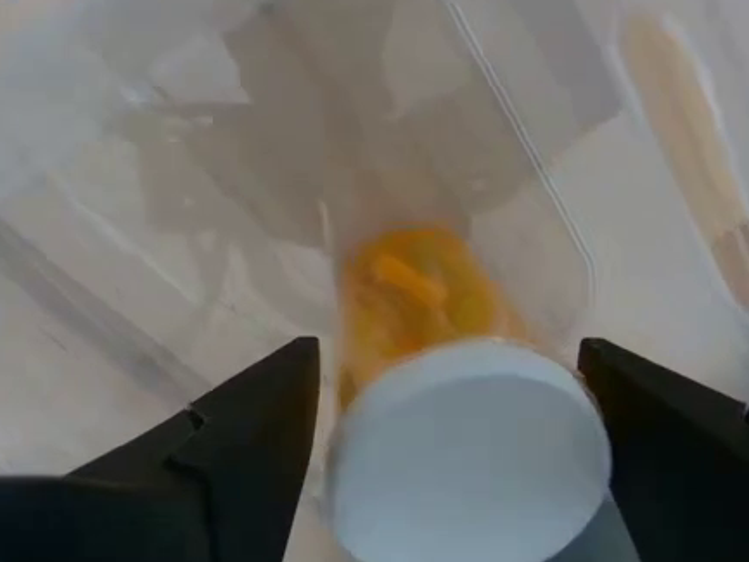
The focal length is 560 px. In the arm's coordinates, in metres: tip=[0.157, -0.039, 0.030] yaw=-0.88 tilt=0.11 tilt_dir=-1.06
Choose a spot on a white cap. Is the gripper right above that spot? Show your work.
White cap: at (466, 486)
Where the gripper would land: (457, 359)
Gap right in the picture ≈ -0.005 m
Gap up in the picture ≈ -0.004 m
Picture right, in the arm's axes = (cos(yaw), sin(yaw)) = (cos(-0.88), sin(-0.88)) = (0.637, -0.771)
Picture up, in the arm's axes = (-sin(yaw), cos(yaw)) = (0.771, 0.637)
Move = gap right · picture right + gap up · picture up = -0.005 · (0.637, -0.771) + (-0.004) · (0.771, 0.637) = (-0.006, 0.001) m
New position = tip + move = (0.157, -0.039) + (-0.006, 0.001) = (0.151, -0.038) m
Distance to move = √((-0.006)² + 0.001²) = 0.006 m
Lined up (within 0.02 m)? 0.006 < 0.02, so yes
